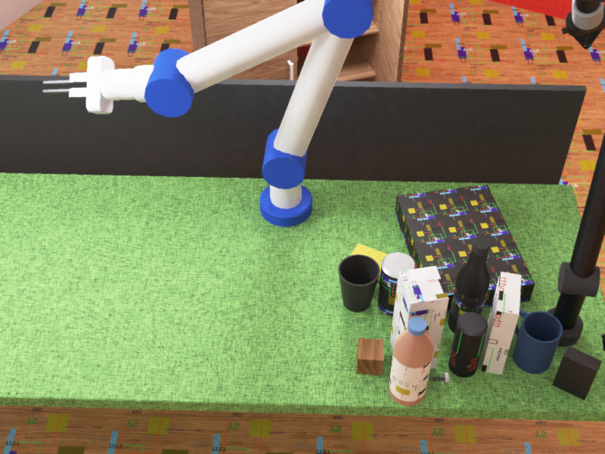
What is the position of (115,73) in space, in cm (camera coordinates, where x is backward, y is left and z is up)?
(-158.5, 35.2, 28.8)

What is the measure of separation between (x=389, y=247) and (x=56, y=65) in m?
2.27

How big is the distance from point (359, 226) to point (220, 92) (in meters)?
0.44

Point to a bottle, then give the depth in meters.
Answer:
[411,364], 1.420 meters

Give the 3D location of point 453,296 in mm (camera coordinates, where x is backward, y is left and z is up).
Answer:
(-1582, -283, -130)

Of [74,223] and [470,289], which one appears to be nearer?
[470,289]

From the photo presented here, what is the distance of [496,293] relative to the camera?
150.1cm

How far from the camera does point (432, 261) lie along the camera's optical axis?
1.68 m

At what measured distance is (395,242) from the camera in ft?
5.88

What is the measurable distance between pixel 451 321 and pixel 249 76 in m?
1.38

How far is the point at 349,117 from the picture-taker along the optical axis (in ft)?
6.35

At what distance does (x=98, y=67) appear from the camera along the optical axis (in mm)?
1597

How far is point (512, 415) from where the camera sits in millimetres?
1514

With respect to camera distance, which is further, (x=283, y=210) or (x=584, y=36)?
(x=283, y=210)

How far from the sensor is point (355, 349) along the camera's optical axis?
1.60 metres

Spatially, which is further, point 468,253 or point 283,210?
point 283,210

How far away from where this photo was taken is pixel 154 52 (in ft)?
11.89

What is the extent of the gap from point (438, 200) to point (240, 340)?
1.731 ft
